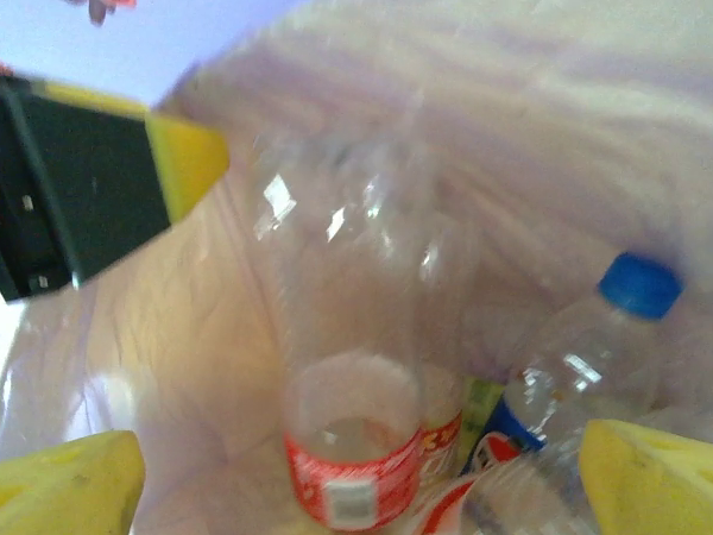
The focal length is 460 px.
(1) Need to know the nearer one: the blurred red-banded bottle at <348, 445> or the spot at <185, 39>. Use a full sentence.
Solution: Out of the blurred red-banded bottle at <348, 445> and the spot at <185, 39>, closest to the camera is the blurred red-banded bottle at <348, 445>.
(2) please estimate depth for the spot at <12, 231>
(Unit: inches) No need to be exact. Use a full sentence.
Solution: The camera sees the spot at <12, 231> at a depth of 5 in.
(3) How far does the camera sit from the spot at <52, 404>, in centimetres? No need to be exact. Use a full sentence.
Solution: From the viewpoint of this photo, the spot at <52, 404> is 15 cm away.
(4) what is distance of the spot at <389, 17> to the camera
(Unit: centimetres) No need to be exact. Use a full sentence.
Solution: The spot at <389, 17> appears at a camera distance of 17 cm.
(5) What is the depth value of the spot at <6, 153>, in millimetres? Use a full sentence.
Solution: The distance from the camera to the spot at <6, 153> is 128 mm.
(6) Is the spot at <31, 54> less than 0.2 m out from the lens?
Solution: no
